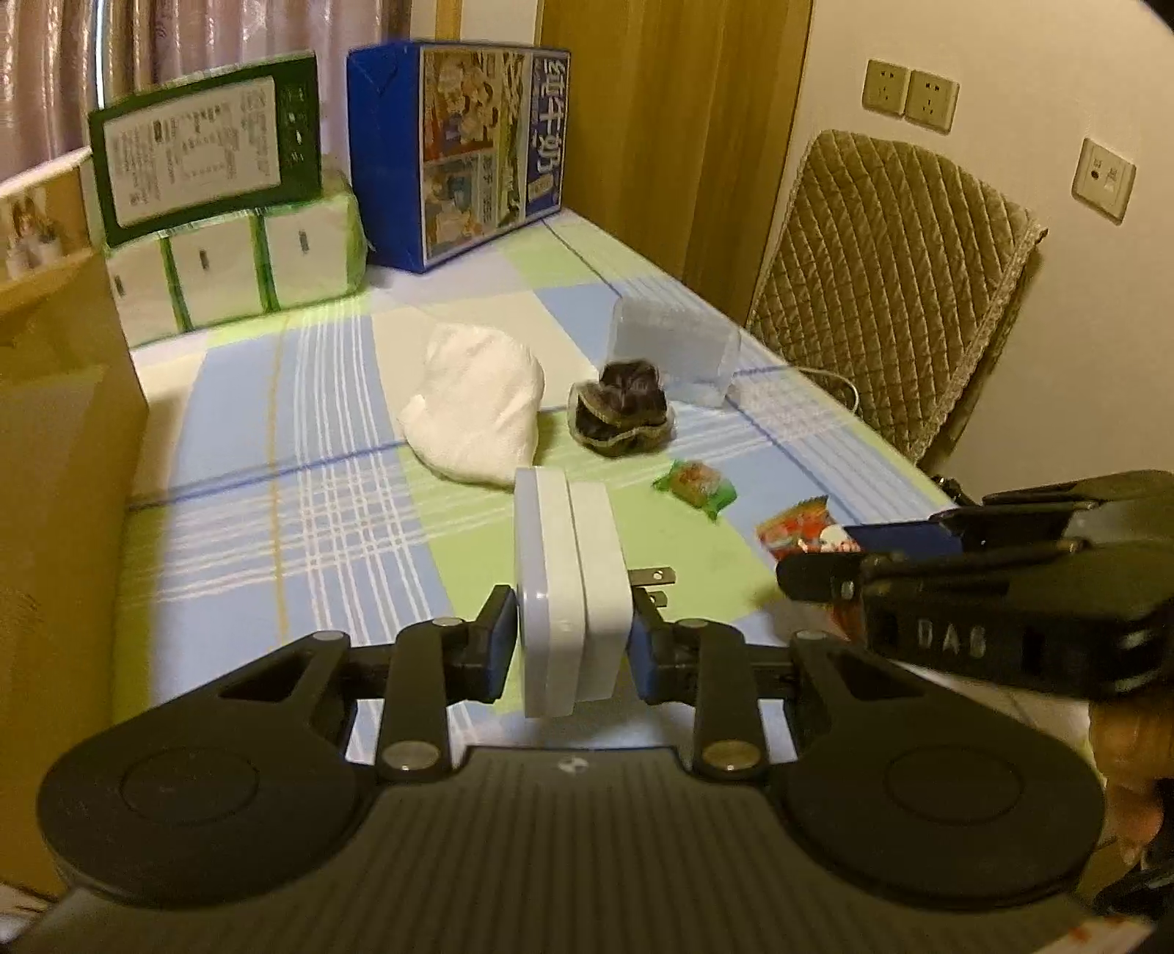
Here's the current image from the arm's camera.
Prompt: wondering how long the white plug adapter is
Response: approximately 64 mm

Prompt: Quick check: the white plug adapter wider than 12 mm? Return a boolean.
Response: true

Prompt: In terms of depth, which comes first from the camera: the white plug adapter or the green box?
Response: the white plug adapter

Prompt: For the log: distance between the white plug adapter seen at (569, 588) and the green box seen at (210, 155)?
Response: approximately 442 mm

